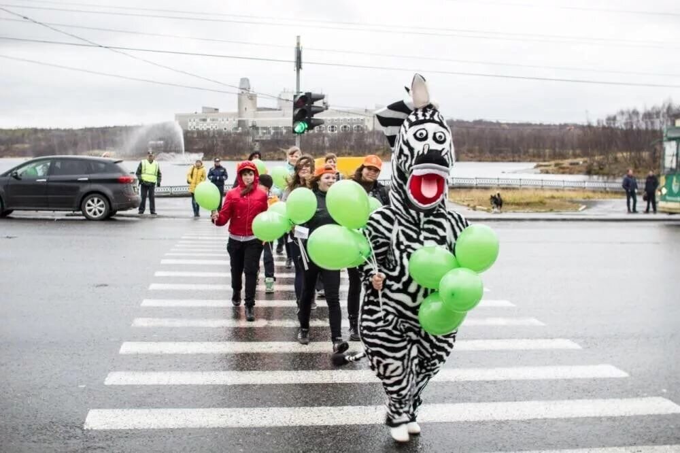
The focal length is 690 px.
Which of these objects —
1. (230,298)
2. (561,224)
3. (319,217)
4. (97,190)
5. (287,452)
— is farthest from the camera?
(561,224)

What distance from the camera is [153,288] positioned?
31.8 feet

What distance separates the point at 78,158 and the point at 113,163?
0.91 m

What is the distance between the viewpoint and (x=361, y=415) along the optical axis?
204 inches

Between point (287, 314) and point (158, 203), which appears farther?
point (158, 203)

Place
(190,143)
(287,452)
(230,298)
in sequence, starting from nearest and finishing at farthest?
(287,452), (230,298), (190,143)

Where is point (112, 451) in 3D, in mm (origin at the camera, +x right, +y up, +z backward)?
(-1476, -1463, -4473)

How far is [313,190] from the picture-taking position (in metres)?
7.26

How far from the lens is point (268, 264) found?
9500mm

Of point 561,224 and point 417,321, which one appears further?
point 561,224

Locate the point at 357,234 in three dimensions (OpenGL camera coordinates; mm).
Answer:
(117, -53, -4656)

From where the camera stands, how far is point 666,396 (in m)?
5.70

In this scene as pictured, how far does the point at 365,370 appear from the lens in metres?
6.32

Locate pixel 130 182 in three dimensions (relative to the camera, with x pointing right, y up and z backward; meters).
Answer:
(-5.64, 1.18, -18.52)

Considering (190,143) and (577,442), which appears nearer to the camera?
(577,442)

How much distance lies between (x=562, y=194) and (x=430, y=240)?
37.0m

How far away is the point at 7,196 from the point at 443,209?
16.5 meters

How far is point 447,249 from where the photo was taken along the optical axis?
4.52 metres

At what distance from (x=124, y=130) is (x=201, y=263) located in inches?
1854

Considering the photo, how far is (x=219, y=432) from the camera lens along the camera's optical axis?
4.82 metres

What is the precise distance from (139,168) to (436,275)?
57.6 ft

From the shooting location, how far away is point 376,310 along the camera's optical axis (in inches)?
182

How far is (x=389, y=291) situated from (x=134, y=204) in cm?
1537
